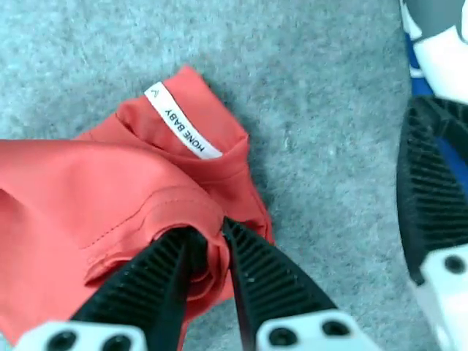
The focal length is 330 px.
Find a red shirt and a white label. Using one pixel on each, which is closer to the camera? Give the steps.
Red shirt: pixel (88, 190), depth ~ 14.3 cm
White label: pixel (183, 129), depth ~ 17.4 cm
Compare the depths: 14.3 < 17.4
Closer: red shirt
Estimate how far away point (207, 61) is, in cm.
19.5
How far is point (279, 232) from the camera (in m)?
0.212
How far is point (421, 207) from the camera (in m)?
0.073
